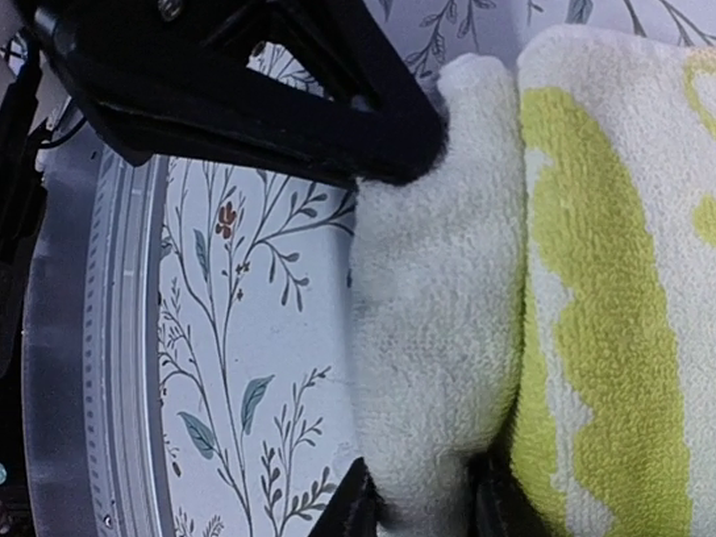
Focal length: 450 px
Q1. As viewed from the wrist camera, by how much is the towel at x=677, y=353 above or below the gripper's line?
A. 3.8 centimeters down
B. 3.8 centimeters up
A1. B. 3.8 centimeters up

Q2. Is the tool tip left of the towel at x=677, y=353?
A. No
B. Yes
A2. B. Yes

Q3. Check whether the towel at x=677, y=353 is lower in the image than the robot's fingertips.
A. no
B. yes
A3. A. no

